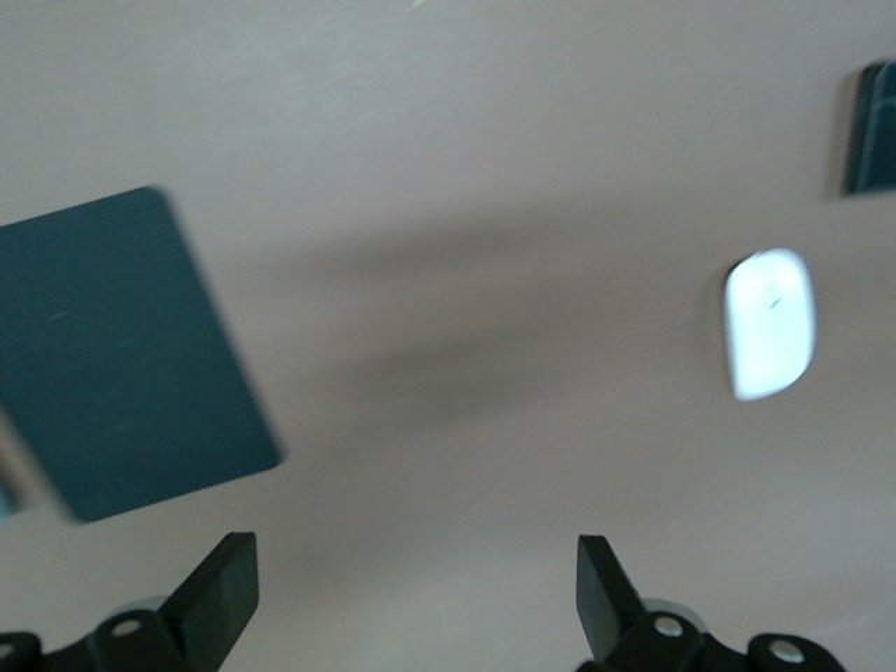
To push the mouse off the nearer of the photo's left and right edges, which side of it do I poke, right or left? -> left
If the photo is cropped starting at the lower edge, would the phone be removed before the mouse? -> no
